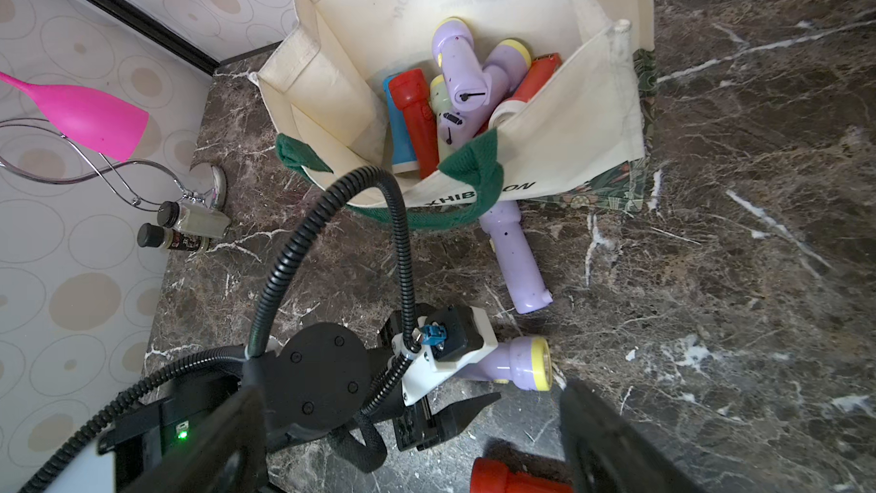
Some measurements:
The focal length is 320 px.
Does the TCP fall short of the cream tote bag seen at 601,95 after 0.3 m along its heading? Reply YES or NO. NO.
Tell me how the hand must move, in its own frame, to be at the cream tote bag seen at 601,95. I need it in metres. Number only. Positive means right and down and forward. 0.102, -0.064, 0.124
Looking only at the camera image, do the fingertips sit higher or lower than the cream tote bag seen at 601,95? Lower.
